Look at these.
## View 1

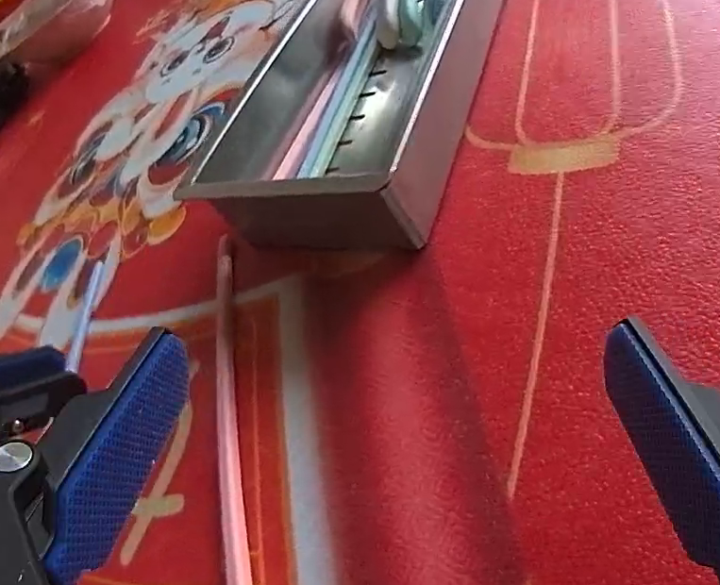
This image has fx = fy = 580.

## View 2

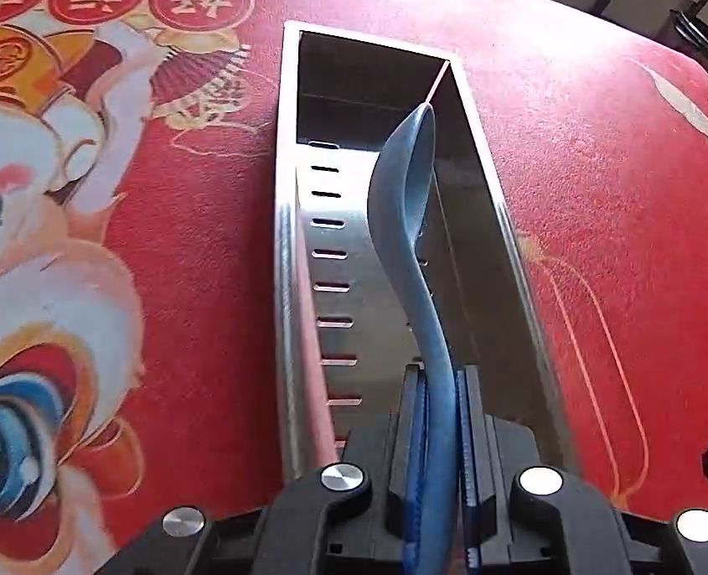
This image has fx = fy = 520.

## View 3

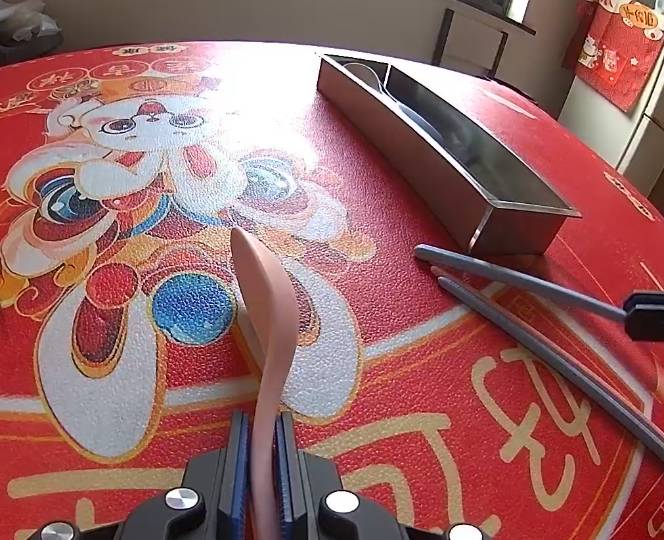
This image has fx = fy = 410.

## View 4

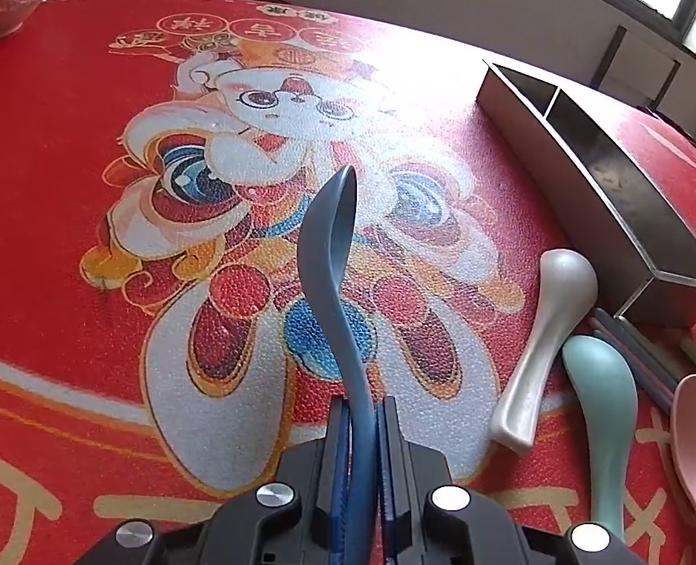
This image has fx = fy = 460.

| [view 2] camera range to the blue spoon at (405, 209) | 14.6 cm |
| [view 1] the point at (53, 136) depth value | 47.6 cm |
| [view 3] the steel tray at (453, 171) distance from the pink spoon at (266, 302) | 15.4 cm |
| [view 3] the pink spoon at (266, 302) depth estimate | 13.1 cm |
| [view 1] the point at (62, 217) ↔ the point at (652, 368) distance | 37.3 cm |
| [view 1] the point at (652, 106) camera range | 17.9 cm |
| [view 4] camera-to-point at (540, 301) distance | 19.7 cm |
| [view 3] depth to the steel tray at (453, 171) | 23.0 cm |
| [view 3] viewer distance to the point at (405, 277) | 20.4 cm |
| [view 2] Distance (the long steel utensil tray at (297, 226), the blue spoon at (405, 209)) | 4.6 cm |
